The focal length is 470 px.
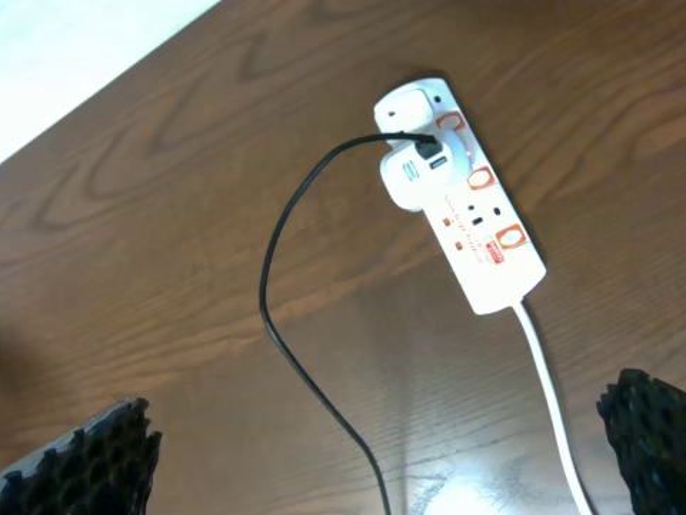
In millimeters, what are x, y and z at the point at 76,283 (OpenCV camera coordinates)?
(-316, 31, 560)

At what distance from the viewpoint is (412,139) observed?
1.203 ft

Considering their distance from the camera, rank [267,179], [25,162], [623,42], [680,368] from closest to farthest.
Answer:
[680,368] < [623,42] < [267,179] < [25,162]

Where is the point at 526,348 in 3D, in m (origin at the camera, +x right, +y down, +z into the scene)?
(0.153, 0.075, 0.380)

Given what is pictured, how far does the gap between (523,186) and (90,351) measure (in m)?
0.503

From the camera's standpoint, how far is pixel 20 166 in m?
0.602

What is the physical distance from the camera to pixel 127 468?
0.090 m

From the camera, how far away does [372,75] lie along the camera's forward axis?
1.446 ft

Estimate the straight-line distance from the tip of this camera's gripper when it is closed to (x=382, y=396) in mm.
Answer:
341

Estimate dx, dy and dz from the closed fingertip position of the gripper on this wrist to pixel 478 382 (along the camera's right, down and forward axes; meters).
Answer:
(0.112, 0.072, 0.297)

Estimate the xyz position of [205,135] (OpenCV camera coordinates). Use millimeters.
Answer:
(-148, -132, 505)

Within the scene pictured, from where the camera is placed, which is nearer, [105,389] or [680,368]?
[680,368]

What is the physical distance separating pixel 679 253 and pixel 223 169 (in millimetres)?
423

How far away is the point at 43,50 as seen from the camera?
483mm

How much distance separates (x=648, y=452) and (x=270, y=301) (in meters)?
0.413

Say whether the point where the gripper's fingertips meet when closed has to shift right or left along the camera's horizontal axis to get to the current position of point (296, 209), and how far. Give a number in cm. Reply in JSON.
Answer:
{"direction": "left", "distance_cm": 4.9}

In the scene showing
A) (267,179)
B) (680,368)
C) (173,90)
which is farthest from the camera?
(173,90)

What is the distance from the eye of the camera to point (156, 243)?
0.521m

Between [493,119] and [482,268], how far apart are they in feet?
0.438

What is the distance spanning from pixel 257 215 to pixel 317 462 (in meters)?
0.248

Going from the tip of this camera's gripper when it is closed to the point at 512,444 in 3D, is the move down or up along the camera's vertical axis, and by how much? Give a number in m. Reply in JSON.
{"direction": "down", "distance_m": 0.121}

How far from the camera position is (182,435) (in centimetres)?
49.7

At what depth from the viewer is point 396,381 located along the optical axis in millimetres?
418

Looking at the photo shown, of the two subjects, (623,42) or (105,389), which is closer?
(623,42)

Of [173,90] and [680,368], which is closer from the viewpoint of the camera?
[680,368]

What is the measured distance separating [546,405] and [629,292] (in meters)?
0.112

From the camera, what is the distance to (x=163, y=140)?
524mm
